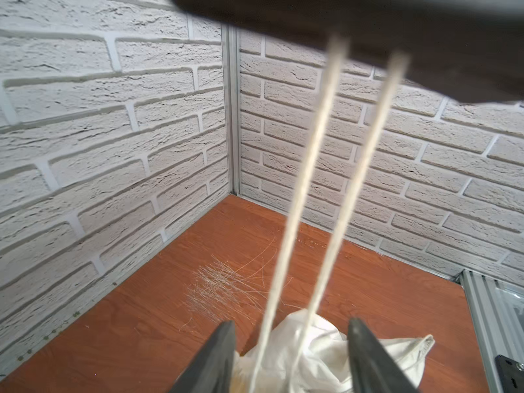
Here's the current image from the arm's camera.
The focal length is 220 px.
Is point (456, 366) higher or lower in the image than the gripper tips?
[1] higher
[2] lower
2

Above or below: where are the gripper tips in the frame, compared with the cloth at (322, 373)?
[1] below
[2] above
2

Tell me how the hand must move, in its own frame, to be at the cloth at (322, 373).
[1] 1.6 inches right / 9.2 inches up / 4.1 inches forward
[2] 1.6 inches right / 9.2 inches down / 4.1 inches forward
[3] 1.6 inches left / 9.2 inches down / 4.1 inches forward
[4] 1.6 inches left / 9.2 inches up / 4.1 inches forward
2

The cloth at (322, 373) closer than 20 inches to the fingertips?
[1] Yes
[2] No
1

